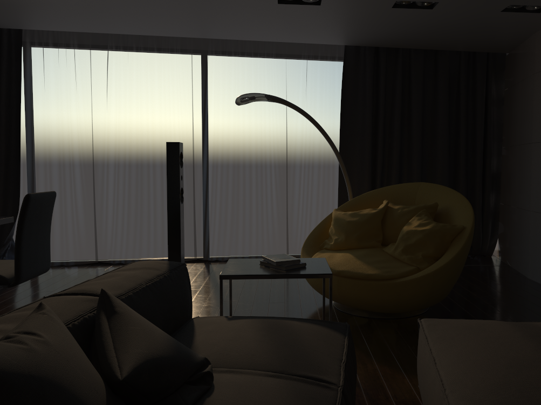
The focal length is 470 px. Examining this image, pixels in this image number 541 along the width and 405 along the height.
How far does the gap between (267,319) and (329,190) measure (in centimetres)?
374

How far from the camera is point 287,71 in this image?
18.7ft

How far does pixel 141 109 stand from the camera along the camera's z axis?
5599 mm

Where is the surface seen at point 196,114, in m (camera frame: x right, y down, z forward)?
(-0.85, -1.03, 5.65)

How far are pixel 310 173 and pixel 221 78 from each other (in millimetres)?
1538

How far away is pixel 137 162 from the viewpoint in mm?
5674

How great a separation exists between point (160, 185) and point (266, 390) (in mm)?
4468

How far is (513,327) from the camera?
6.60 feet

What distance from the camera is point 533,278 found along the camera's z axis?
4545 mm

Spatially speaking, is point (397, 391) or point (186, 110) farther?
point (186, 110)

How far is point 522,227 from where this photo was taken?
15.8ft

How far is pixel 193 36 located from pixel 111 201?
209cm

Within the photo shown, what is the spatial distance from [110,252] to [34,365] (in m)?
4.82

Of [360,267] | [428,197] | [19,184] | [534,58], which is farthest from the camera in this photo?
[19,184]

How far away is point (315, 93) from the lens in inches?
227

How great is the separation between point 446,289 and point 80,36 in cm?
472

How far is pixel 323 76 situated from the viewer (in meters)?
5.68

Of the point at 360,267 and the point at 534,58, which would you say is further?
the point at 534,58

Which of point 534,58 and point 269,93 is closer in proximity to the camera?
point 534,58

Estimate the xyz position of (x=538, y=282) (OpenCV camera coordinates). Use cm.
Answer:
(264, 80, 445)

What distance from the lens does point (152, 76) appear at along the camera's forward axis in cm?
555

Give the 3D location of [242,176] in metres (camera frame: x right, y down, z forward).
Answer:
(-0.32, -0.31, 5.78)

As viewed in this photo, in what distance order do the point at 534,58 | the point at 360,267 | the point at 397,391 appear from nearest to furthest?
the point at 397,391, the point at 360,267, the point at 534,58
